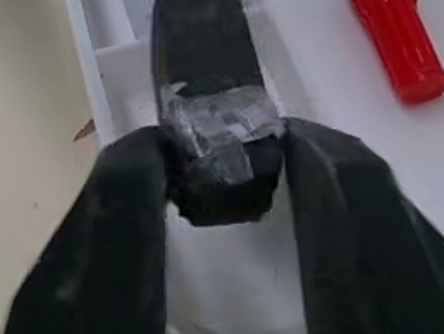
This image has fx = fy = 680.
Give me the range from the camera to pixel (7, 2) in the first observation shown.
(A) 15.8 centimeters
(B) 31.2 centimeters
A
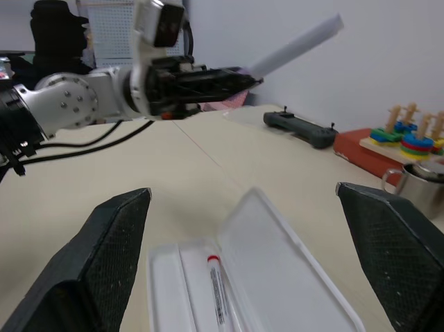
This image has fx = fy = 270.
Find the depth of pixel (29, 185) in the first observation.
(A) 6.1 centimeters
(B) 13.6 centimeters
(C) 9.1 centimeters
B
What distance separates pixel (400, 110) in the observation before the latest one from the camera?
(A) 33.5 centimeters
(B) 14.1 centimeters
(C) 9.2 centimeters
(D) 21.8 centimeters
B
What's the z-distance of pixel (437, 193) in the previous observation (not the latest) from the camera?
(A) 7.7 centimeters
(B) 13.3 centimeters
B
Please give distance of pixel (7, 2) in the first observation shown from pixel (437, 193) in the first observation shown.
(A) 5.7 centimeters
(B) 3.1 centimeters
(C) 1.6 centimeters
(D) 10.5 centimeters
D
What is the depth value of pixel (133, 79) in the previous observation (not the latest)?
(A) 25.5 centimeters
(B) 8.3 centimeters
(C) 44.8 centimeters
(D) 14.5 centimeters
D
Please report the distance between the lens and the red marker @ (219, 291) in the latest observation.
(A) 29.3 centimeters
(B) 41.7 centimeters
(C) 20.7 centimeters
A
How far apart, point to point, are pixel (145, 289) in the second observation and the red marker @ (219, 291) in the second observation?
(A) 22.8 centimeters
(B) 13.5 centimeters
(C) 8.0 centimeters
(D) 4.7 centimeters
C
